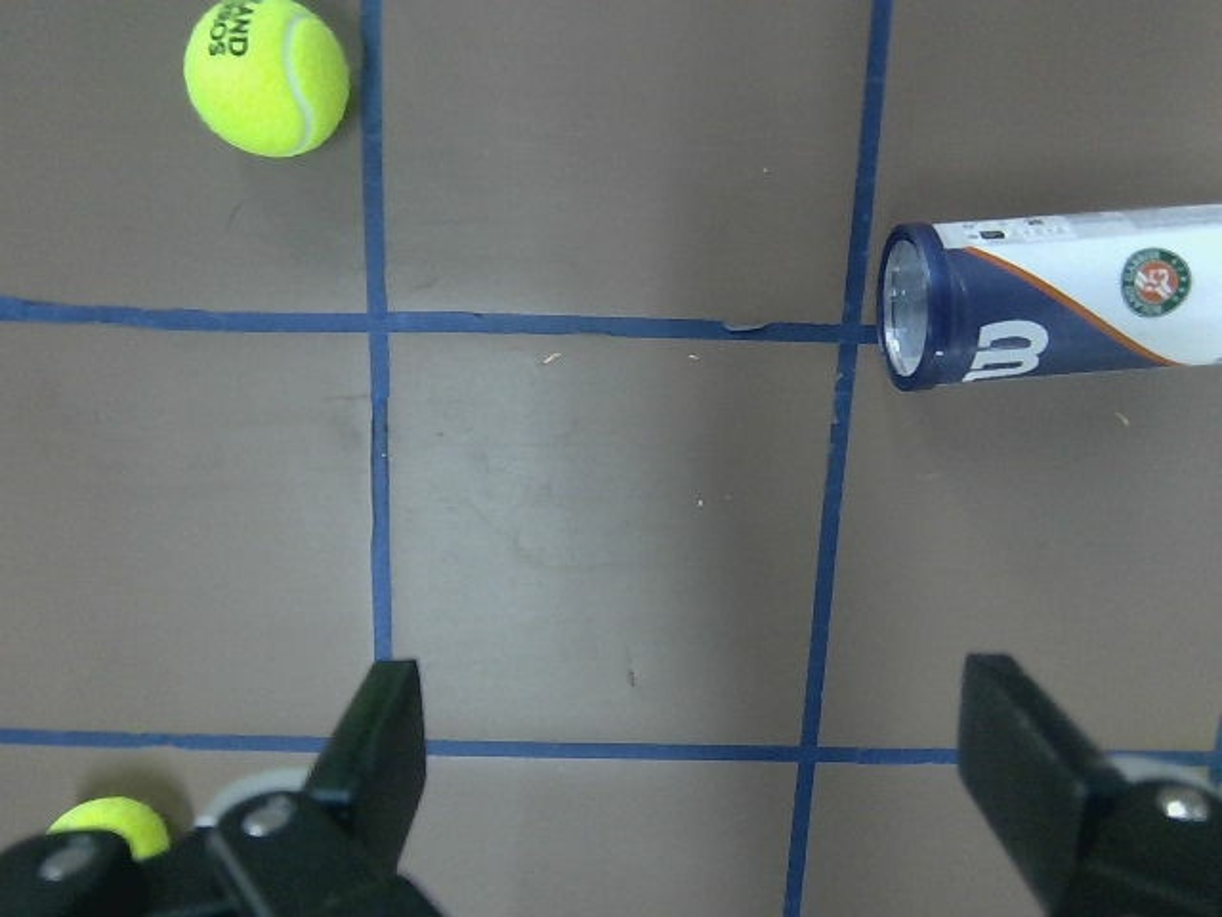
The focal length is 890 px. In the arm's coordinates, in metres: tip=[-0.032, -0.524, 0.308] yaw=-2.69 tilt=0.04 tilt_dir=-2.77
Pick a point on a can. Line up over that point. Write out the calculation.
Can: at (1016, 297)
Where the gripper would land: (640, 407)
Offset right in the picture ~ 0.155 m
Offset up in the picture ~ 0.056 m
Picture right, in the arm's axes = (cos(yaw), sin(yaw)) = (cos(-2.69), sin(-2.69)) = (-0.900, -0.436)
Picture up, in the arm's axes = (-sin(yaw), cos(yaw)) = (0.436, -0.900)
Move = offset right * picture right + offset up * picture up = 0.155 * (-0.900, -0.436) + 0.056 * (0.436, -0.900) = (-0.115, -0.118) m
Target = tip + move = (-0.032, -0.524) + (-0.115, -0.118) = (-0.147, -0.642) m
Length of the move = sqrt((-0.115)**2 + (-0.118)**2) = 0.165 m
Lined up before moving (within 0.02 m)? 0.165 >= 0.02, so no
